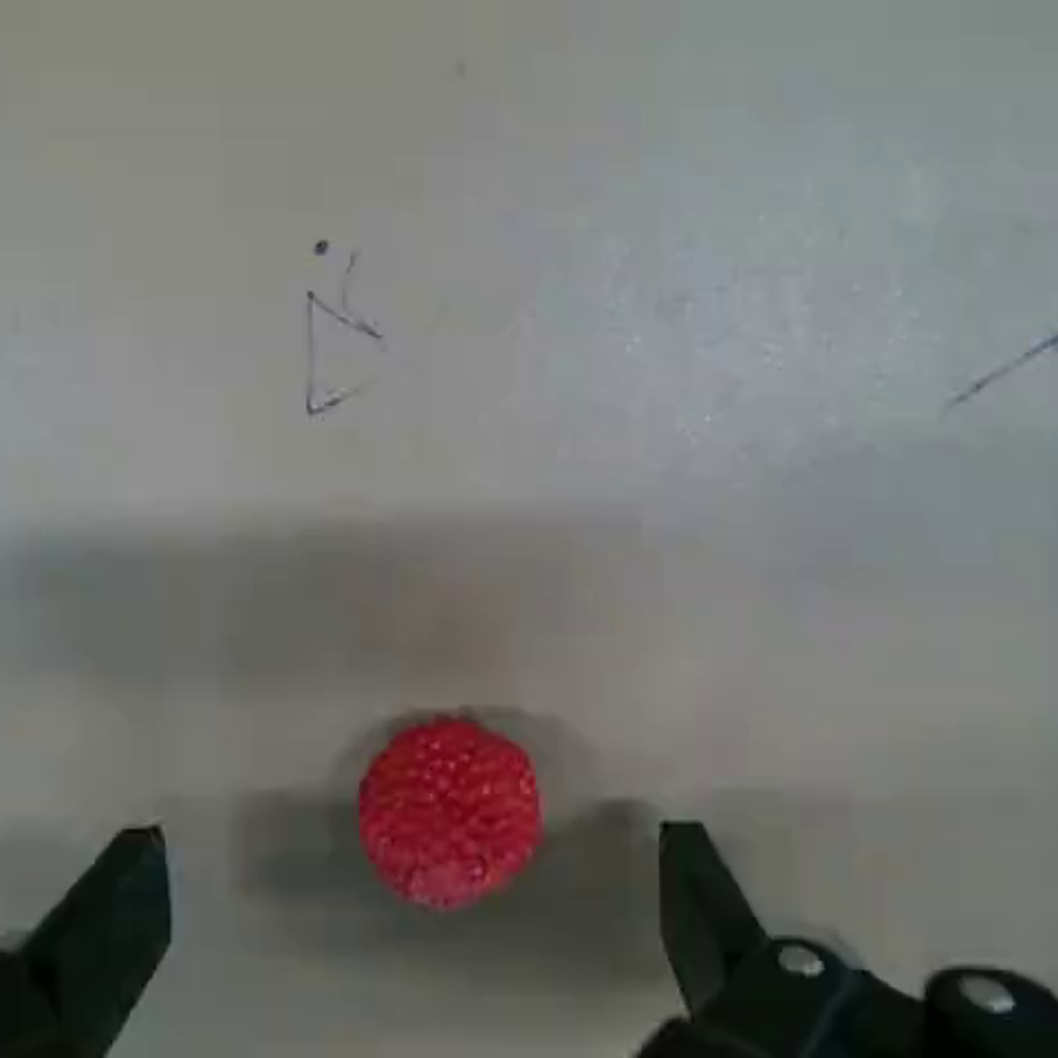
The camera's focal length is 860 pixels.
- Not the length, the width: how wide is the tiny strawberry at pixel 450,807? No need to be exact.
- Approximately 3 centimetres
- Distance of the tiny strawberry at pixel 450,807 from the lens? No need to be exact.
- Approximately 14 centimetres
